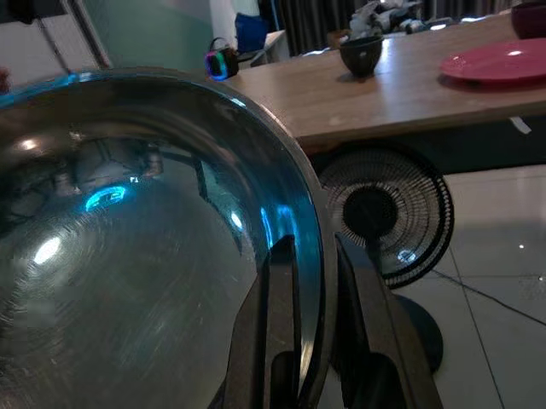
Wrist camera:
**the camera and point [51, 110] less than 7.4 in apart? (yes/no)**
yes

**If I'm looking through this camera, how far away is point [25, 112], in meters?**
Approximately 0.132 m.

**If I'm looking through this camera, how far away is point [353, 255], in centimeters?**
It's 8.5 cm away.

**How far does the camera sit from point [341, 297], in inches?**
Roughly 3.1 in from the viewpoint.

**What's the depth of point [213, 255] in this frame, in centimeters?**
Roughly 13.4 cm.

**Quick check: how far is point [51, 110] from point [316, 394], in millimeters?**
Straight line: 134 mm.

